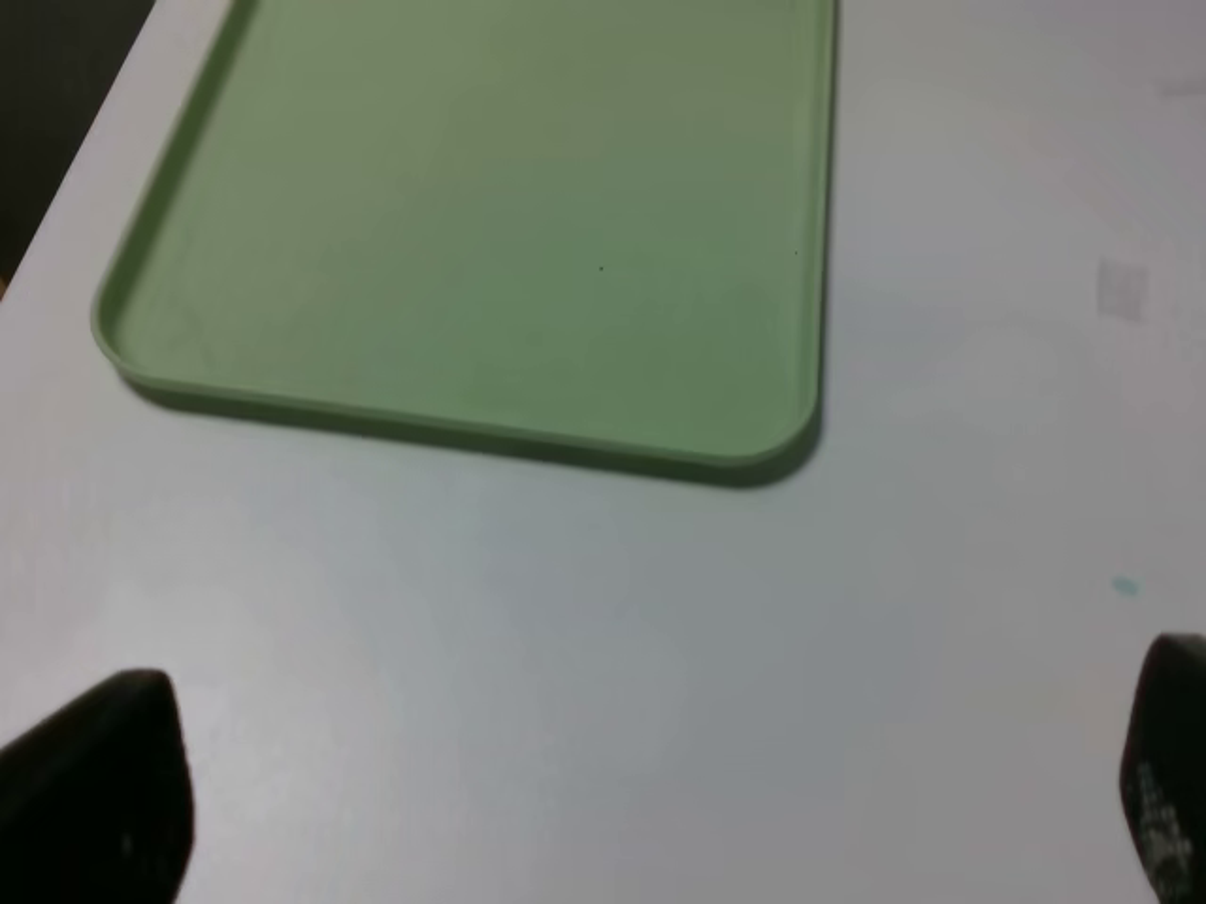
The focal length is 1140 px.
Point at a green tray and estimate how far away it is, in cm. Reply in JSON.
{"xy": [511, 209], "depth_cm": 46.5}
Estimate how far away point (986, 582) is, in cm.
39.0
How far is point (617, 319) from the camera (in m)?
0.438
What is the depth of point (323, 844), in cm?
33.1
